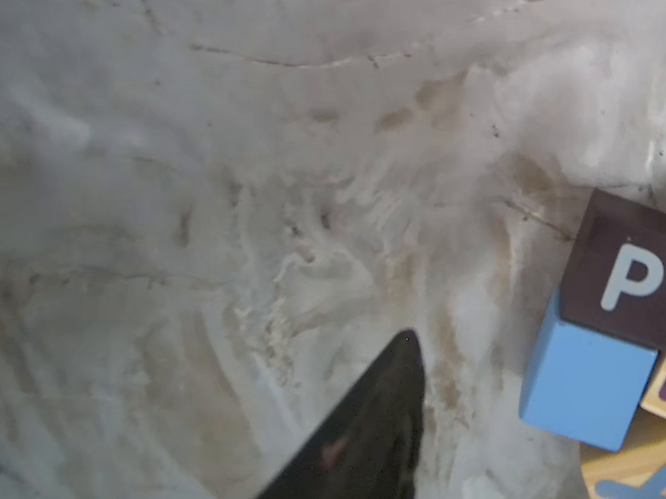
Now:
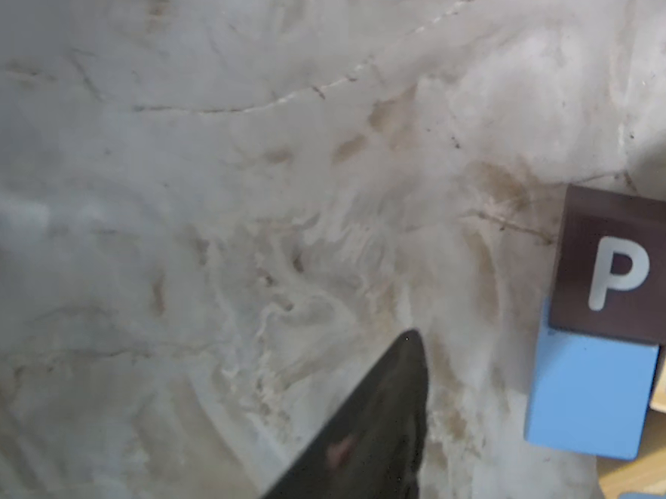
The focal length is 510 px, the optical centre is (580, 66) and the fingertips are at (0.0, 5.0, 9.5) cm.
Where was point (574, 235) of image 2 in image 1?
[598, 237]
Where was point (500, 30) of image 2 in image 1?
[555, 33]
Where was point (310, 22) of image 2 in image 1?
out of view
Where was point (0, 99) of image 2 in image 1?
[59, 14]
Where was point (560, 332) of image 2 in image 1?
[569, 325]
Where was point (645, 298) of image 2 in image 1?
[654, 305]
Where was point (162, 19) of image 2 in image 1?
out of view
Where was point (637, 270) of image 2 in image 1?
[651, 280]
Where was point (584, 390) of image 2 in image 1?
[582, 379]
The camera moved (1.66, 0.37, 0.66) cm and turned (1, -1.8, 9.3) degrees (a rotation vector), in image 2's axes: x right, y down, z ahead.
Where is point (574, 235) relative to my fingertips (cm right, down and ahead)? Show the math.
Match in image 1: (598, 237)
Lens distortion: small
With the camera's turn undone = (598, 237) rotated by (-1, 1.8, -9.3) degrees = (643, 241)
Disparity in x = 643 - 574 = 69 px
Pixels from centre = 643 - 580 = 63 px
Depth = (focal length × move right - pixels from centre × move ahead) / disparity = (510 × 1.66 - 63 × 0.66) / 69 = (846.6 - 41.58) / 69 = 805.02 / 69 = 11.7 cm
Right of the camera ≈ -0.1 cm
Down from the camera ≈ 3.6 cm
From the fingertips = (right, down, depth) - fingertips = (-0.1, 3.6, 11.7) - (0.0, 5.0, 9.5) = (-0.1, -1.4, 2.2) cm
Between the fingers? no
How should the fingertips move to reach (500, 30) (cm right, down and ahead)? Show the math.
Match in image 1: (555, 33)
Lens distortion: small
With the camera's turn undone = (555, 33) rotated by (-1, 1.8, -9.3) degrees = (567, 45)
Disparity in x = 567 - 500 = 67 px
Pixels from centre = 567 - 580 = -13 px
Depth = (focal length × move right - pixels from centre × move ahead) / disparity = (510 × 1.66 - (-13) × 0.66) / 67 = (846.6 - (-8.58)) / 67 = 855.18 / 67 = 12.8 cm
Right of the camera = (x - centre x) × depth / focal length = (500 - 580) × 12.8 / 510 = -2.0 cm
Down from the camera = (y - centre y) × depth / focal length = (30 - 66) × 12.8 / 510 = -0.9 cm
From the fingertips = (right, down, depth) - fingertips = (-2.0, -0.9, 12.8) - (0.0, 5.0, 9.5) = (-2.0, -5.9, 3.3) cm
Between the fingers? no
